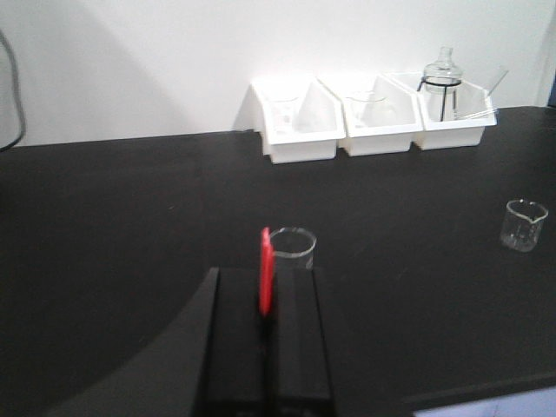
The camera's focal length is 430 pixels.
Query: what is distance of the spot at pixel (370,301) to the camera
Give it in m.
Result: 0.509m
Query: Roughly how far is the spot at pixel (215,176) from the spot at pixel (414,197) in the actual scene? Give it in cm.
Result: 35.5cm
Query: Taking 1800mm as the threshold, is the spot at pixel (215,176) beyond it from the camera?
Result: No
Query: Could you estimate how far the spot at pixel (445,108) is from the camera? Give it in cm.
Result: 88.7cm
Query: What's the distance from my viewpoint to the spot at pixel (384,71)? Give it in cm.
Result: 101.4cm
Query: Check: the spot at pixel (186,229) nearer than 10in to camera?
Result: No
